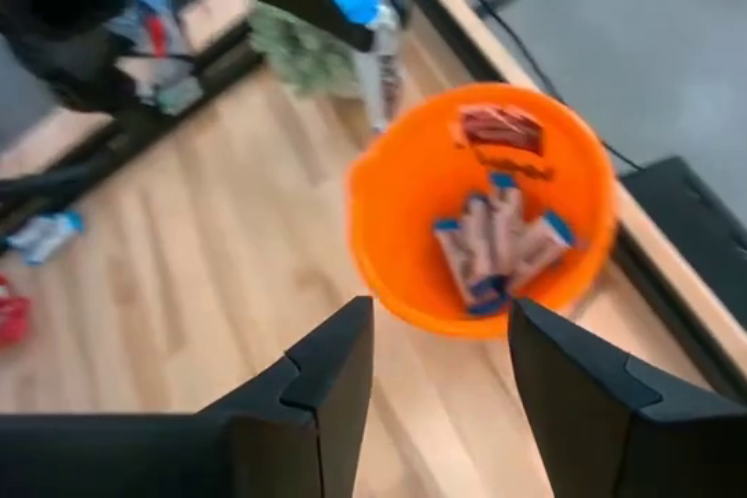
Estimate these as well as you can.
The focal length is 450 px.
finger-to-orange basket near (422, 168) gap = 26 centimeters
